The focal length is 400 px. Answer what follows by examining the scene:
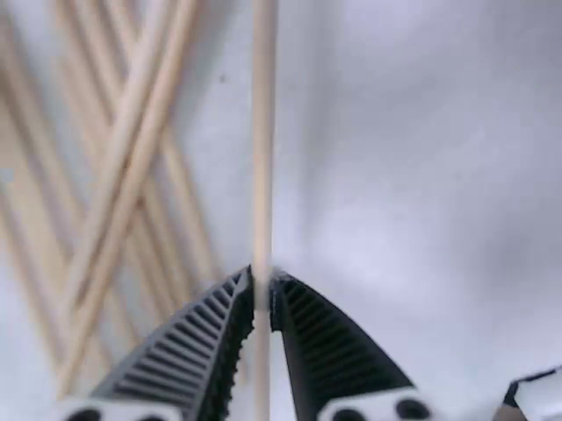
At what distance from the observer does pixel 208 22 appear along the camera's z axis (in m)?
0.113

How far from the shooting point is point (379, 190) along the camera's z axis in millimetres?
133

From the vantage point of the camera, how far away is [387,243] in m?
0.141

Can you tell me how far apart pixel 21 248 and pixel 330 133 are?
0.119m

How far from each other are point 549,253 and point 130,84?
15.2 cm

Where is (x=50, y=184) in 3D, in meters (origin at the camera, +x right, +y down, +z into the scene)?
(-0.078, -0.009, 0.135)

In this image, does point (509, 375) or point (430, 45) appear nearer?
point (430, 45)

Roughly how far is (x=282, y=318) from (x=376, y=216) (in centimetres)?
4.9

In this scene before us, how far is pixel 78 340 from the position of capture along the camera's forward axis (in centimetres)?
16.2

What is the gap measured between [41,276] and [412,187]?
139mm

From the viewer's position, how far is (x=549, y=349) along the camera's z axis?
0.520 feet

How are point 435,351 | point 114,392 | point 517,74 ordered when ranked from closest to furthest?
point 114,392 → point 517,74 → point 435,351

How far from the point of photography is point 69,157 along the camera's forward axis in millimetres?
130

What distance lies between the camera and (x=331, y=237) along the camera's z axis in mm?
140

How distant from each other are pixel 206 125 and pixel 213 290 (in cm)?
5.1

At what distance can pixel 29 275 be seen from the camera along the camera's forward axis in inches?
5.92

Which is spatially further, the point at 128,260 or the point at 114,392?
the point at 128,260

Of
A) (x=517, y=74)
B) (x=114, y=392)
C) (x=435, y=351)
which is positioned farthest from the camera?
(x=435, y=351)

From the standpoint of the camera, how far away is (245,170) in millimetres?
131

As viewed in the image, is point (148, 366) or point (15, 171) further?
point (15, 171)

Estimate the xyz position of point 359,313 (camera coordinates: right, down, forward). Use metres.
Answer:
(0.031, 0.040, 0.154)

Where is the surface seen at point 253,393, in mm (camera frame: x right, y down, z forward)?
(-11, 75, 163)

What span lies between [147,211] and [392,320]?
10.0cm
